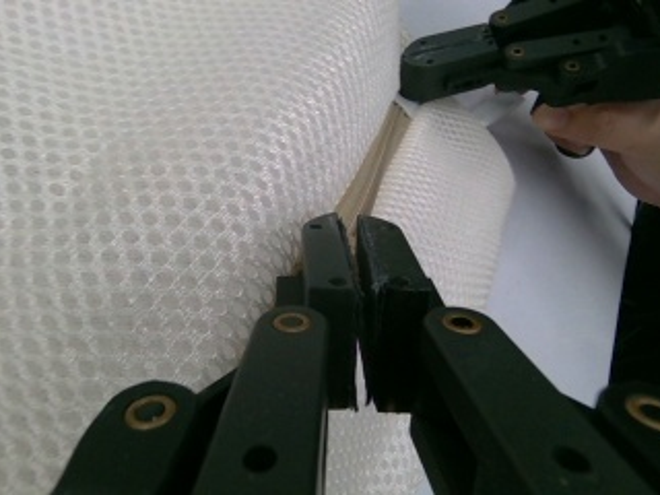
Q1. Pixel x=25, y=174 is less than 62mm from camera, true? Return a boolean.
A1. false

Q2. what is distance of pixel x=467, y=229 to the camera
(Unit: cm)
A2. 20.5

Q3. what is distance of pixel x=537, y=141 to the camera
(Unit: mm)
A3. 291

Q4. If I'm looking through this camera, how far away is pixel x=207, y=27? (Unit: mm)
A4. 149

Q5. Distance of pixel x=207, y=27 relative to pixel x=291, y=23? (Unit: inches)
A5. 1.2

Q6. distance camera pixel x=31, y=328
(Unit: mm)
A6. 84

